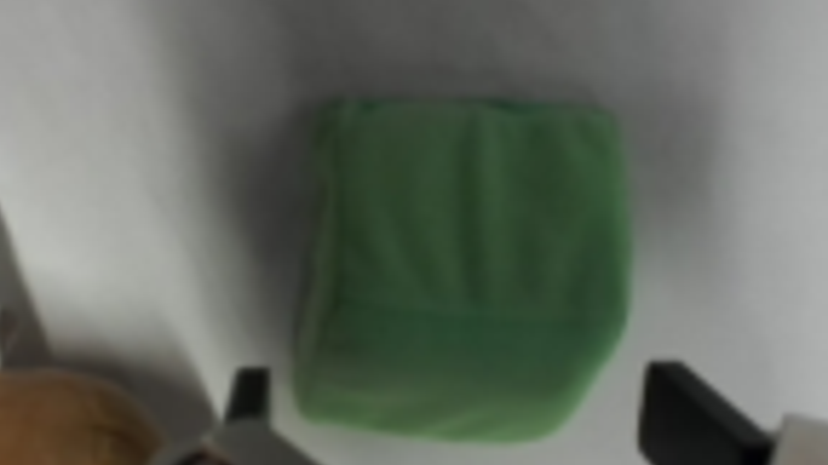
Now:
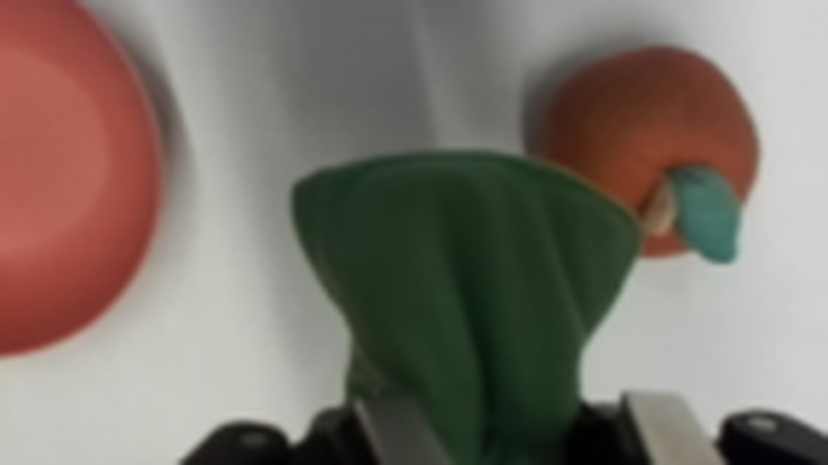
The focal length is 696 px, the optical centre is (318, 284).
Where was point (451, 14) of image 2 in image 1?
out of view
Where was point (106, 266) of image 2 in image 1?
out of view
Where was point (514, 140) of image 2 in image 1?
out of view
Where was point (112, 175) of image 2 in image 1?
out of view
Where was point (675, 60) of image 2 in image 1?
out of view
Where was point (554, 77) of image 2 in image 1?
out of view
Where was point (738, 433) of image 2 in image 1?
on the gripper
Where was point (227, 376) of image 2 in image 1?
out of view
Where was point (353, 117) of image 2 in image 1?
out of view
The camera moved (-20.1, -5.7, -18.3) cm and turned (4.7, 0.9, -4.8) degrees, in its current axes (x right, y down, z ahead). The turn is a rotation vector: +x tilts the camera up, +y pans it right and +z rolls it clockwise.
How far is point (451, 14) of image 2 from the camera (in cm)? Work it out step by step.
In image 1: out of view, so can't triangulate
Estimated depth ≈ 32.8 cm
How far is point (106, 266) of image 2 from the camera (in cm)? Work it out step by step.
In image 1: out of view, so can't triangulate
Estimated depth ≈ 32.8 cm
